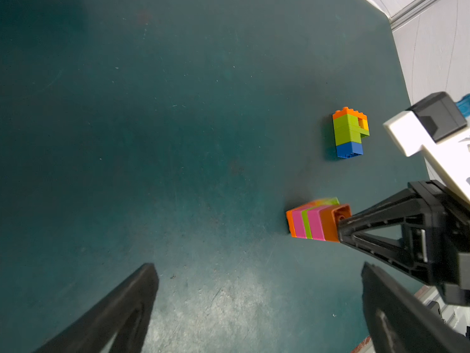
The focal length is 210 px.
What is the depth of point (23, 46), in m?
0.17
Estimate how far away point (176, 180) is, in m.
0.21
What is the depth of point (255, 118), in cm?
28.6
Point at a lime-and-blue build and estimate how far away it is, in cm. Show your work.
Position in the image: (351, 128)
Edges: (349, 108), (354, 156)
Apparent span = √((354 − 349)² + (156 − 108)²) = 48 px
True span ≈ 7.9 cm
Distance = focal length × true span / apparent span = 210 × 7.9 / 48 = 34.6 cm
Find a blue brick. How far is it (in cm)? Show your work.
Position in the image: (351, 149)
Edges: (337, 152), (362, 147)
Apparent span = √((362 − 337)² + (152 − 147)²) = 25 px
True span ≈ 4.2 cm
Distance = focal length × true span / apparent span = 210 × 4.2 / 25 = 35.3 cm
